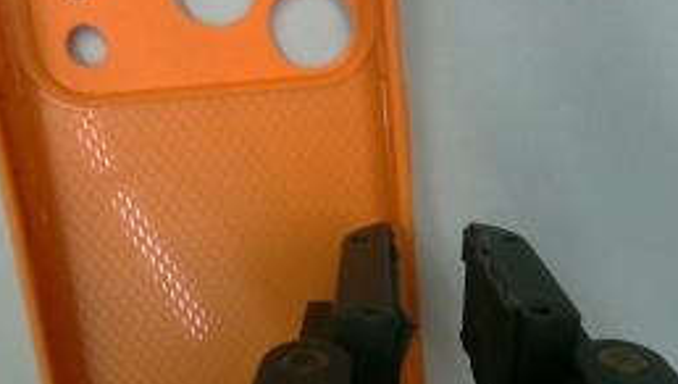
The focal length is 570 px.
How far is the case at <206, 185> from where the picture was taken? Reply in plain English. The case at <206, 185> sits about 119 mm away.
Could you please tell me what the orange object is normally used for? It is normally used to protect a phone from scratches and knocks.
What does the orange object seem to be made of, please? It seems to be made of plastic or a similar flexible material.
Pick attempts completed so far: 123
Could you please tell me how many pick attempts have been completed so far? 123 pick attempts
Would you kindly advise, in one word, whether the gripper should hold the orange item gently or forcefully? Gently
